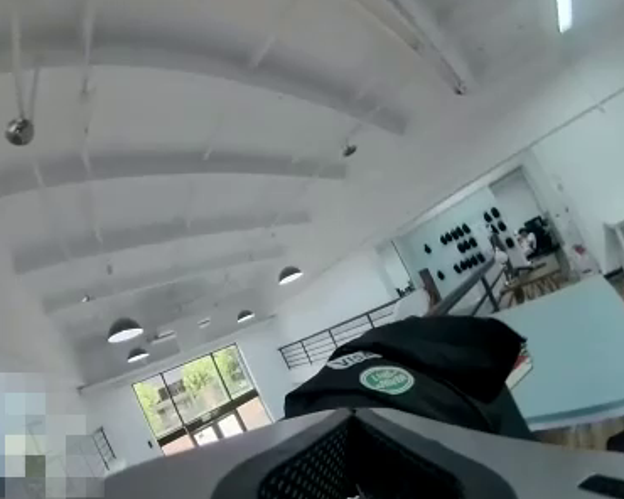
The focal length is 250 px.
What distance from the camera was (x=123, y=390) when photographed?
18.647ft

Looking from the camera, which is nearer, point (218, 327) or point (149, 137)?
point (149, 137)

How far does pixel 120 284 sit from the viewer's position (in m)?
4.481

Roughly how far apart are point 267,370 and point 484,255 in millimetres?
6750

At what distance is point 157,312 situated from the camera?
5.912 m

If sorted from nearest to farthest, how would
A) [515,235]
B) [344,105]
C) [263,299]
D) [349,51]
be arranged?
[349,51] → [344,105] → [515,235] → [263,299]

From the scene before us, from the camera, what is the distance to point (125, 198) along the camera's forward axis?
3142mm

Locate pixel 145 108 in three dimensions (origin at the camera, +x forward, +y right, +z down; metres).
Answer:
(2.241, -1.652, -1.419)

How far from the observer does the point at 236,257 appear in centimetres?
598.2

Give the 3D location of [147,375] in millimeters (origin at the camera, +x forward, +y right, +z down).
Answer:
(6188, -4775, 3377)

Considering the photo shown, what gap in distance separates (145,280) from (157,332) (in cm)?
172.5

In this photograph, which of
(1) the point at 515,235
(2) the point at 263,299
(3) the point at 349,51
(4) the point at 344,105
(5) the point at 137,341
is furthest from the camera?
(2) the point at 263,299

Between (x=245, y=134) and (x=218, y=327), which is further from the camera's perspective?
(x=218, y=327)

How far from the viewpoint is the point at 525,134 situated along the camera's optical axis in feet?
9.161

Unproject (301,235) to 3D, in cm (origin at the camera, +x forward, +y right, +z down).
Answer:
(638.0, -27.5, -35.9)

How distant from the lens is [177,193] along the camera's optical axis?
11.903ft

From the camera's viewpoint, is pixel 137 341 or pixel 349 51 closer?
pixel 349 51

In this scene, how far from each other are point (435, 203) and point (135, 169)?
14.153ft

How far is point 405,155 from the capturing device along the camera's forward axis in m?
4.217

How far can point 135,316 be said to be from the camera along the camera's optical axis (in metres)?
5.519

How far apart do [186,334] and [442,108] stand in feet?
23.829

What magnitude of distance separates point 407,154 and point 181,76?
3.551m

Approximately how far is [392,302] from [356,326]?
1192 millimetres
